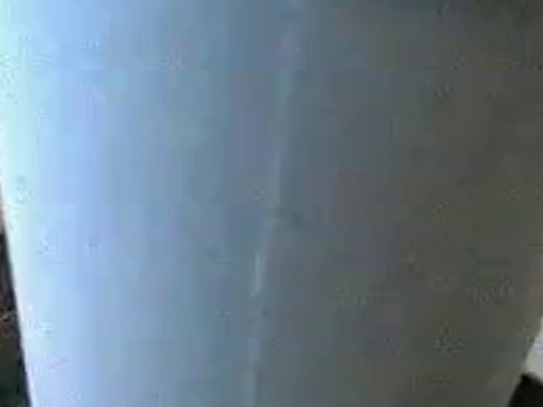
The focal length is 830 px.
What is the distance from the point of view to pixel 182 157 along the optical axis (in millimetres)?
47

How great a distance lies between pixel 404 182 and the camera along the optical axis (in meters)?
0.048

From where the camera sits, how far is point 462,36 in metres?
0.045

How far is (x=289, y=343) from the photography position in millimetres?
52

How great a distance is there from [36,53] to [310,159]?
0.017 meters

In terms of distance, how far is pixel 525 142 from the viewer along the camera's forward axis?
4.9cm

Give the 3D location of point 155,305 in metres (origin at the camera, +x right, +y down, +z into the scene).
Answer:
(-0.007, 0.007, 0.052)

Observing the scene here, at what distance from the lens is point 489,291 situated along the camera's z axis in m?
0.055

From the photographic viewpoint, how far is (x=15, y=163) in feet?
0.177

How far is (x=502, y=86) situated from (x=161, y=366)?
0.088 ft

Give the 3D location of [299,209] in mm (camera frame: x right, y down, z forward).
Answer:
(1, 0, 48)

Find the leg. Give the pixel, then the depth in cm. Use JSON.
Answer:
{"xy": [314, 190], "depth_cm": 4.7}

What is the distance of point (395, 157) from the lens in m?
0.047

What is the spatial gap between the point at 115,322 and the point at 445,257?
0.021m
